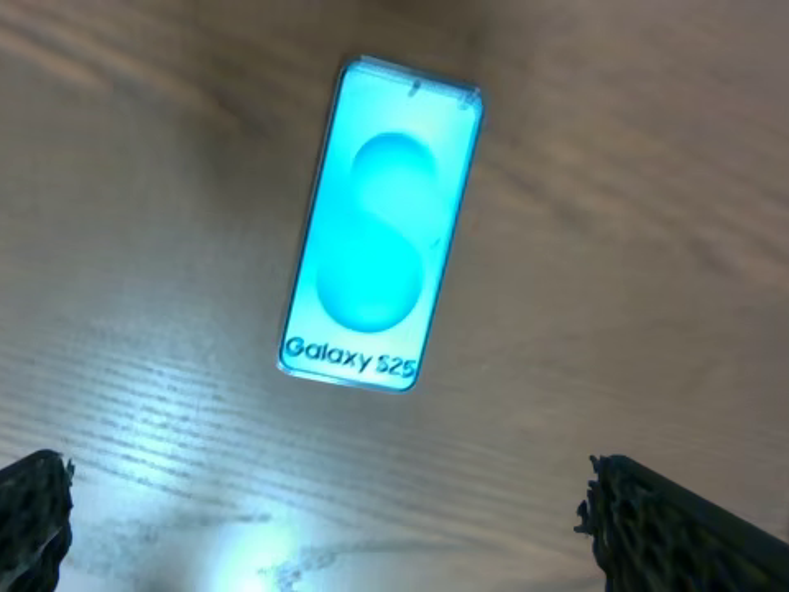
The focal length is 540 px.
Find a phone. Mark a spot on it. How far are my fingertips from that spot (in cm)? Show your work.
Where the fingertips would meet: at (322, 486), depth: about 9.5 cm
Phone: at (406, 115), depth: about 24.3 cm
Forward = object depth - fingertip depth = 24.3 - 9.5 = 14.8 cm
Right of the fingertips: about 3.7 cm
Down from the fingertips: about -11.6 cm
Total distance = sqrt(forward^2 + right^2 + down^2) = sqrt(14.8^2 + 3.7^2 + (-11.6)^2) = 19.2 cm
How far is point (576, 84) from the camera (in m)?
0.26
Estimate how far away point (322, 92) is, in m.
0.24
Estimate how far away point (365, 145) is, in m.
0.24
